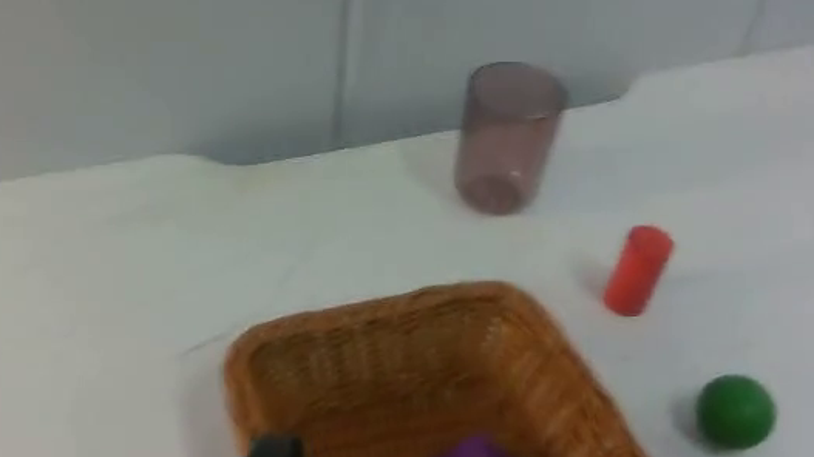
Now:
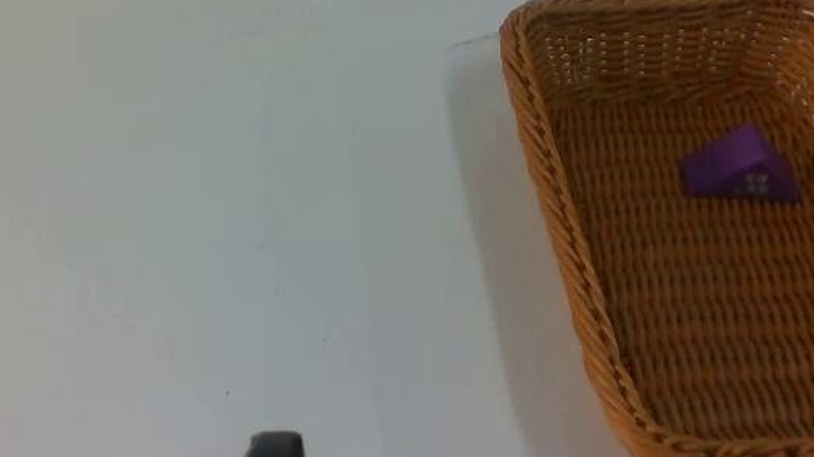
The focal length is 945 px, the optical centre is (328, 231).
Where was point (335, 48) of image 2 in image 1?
[51, 378]
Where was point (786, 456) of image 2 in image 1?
out of view
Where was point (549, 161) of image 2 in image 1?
out of view
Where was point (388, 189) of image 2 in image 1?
out of view
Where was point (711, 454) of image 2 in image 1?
out of view
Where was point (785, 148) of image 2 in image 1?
[510, 438]
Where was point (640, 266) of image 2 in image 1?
out of view
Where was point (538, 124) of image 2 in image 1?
out of view
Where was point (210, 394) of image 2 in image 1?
out of view
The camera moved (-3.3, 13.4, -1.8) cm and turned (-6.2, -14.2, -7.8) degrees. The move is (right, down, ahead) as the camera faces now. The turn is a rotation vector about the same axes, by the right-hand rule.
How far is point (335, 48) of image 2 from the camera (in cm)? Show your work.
In image 1: (51, 378)
Lens distortion: small
Corrected for the turn = (51, 378) rotated by (6.2, 14.2, 7.8) degrees = (284, 249)
Disparity in y = 249 - 48 = 201 px
Pixels from centre = 249 - 231 = 18 px
Depth = (focal length · move down - pixels from centre · move ahead) / disparity = (945 · 13.4 - 18 · (-1.8)) / 201 = (12663 - (-32.4)) / 201 = 12695.4 / 201 = 63.2 cm
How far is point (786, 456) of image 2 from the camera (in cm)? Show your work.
In image 1: out of view, so can't triangulate
Depth by eye ≈ 37.4 cm
